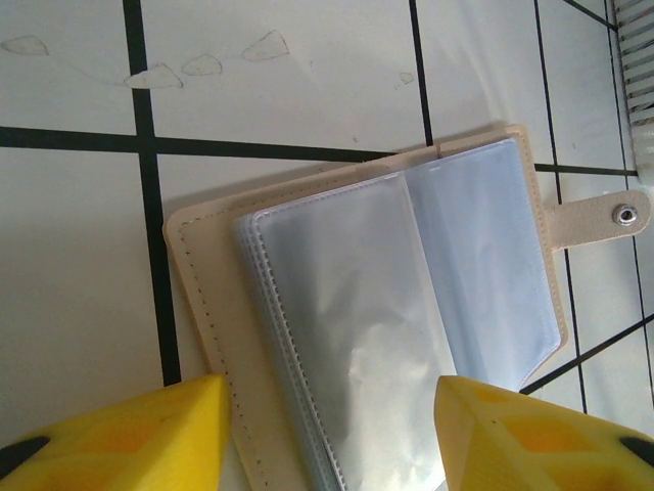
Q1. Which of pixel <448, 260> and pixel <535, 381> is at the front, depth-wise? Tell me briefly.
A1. Should be pixel <448, 260>.

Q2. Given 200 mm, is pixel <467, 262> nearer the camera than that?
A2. yes

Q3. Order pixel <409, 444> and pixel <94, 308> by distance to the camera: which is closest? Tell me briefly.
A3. Pixel <94, 308> is in front.

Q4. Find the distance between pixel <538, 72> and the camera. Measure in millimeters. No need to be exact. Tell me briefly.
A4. It's about 204 mm away.

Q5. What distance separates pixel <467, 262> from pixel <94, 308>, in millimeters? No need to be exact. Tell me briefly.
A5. Best guess: 118 mm.

